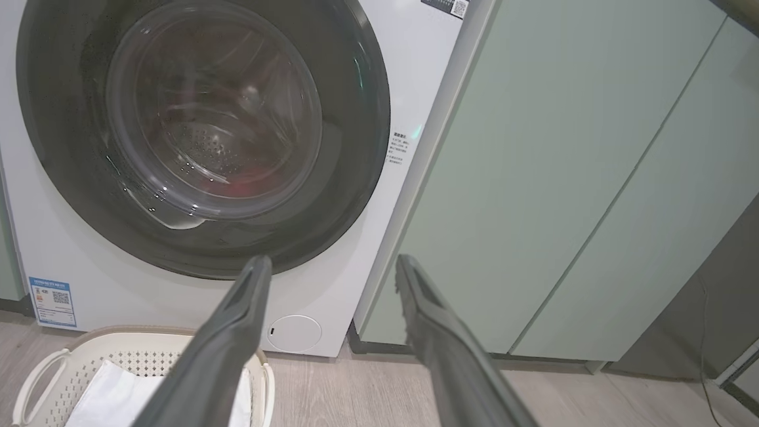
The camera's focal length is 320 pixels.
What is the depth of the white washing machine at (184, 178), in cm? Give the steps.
Physical size ≈ 61.5 cm
Endpoints: (4, 178), (404, 178)
Apparent size = 404 - 4 = 400 px
Depth = focal length · physical size / apparent size = 320 · 61.5 / 400 = 49.2 cm
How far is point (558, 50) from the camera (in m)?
0.479
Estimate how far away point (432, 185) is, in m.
0.557
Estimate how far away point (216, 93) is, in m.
0.472
